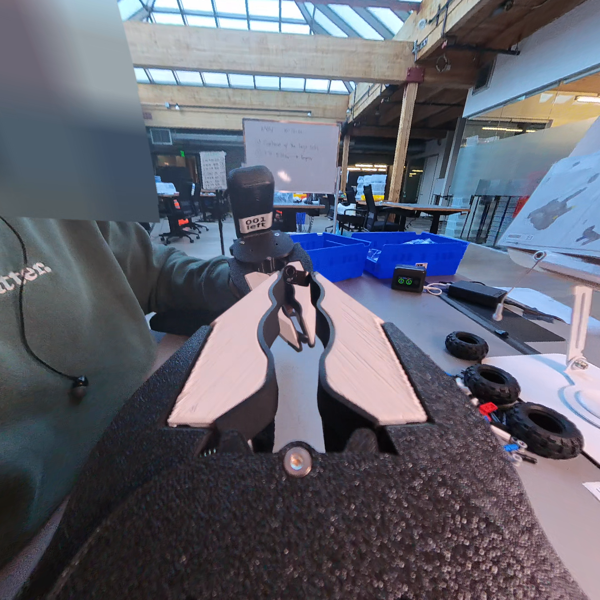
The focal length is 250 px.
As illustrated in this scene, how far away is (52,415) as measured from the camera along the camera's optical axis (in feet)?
0.70

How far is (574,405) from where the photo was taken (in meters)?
0.29

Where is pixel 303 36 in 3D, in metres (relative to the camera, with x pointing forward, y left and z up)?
(4.256, -0.066, 4.457)

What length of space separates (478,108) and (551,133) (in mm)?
1623

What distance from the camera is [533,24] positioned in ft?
12.22

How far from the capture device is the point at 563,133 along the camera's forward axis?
3502 millimetres

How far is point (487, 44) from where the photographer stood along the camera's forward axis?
4278mm

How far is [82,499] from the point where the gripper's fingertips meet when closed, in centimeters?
12.4

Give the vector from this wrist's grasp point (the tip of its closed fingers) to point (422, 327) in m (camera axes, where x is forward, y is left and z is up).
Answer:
(0.315, -0.228, -0.066)

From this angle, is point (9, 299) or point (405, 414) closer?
point (405, 414)

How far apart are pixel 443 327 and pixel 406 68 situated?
6.18m

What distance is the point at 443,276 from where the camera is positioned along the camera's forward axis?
76.4 cm

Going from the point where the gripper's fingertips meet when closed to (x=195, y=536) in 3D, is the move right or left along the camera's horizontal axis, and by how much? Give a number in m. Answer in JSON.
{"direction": "left", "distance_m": 0.018}

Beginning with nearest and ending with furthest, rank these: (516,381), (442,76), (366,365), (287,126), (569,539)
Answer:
(366,365) < (569,539) < (516,381) < (287,126) < (442,76)

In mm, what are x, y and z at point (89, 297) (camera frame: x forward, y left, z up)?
(292, 244, 3)

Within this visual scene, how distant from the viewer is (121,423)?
0.06 metres

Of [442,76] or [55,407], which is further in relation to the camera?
[442,76]

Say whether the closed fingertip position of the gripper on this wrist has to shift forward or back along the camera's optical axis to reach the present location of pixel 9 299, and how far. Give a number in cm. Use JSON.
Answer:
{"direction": "forward", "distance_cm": 5.9}

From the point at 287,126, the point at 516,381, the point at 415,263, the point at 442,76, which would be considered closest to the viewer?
the point at 516,381

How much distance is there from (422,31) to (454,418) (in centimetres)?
647.9

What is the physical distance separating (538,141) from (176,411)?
580.1 cm

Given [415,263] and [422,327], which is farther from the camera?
[415,263]

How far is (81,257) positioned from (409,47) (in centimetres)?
649.3

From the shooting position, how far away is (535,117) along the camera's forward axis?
399.3cm

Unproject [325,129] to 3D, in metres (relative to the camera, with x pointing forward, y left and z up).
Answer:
(2.341, -0.240, 1.588)

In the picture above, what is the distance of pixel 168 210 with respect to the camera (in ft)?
13.99

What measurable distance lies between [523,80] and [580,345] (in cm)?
589.1
